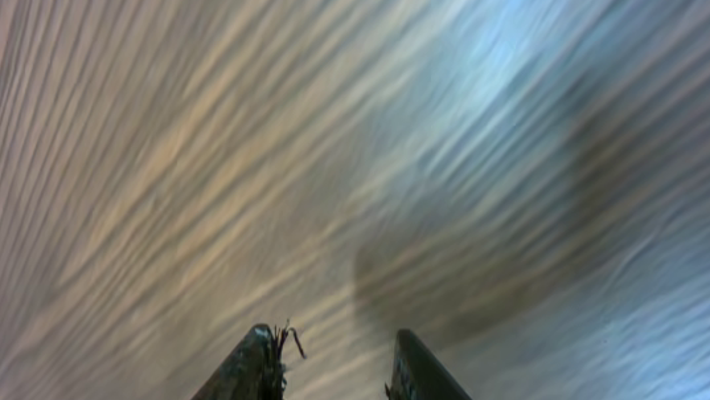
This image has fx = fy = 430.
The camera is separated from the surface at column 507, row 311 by 115 millimeters.
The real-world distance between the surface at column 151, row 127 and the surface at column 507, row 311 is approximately 139 millimeters.
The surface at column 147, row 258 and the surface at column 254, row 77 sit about 93 millimeters from each other.
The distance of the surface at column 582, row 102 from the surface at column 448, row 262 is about 52 millimeters.
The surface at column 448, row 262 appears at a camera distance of 120 millimeters.
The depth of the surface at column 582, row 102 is 98 millimeters.
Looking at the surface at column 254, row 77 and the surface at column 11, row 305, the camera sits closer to the surface at column 254, row 77.
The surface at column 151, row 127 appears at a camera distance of 161 millimeters.
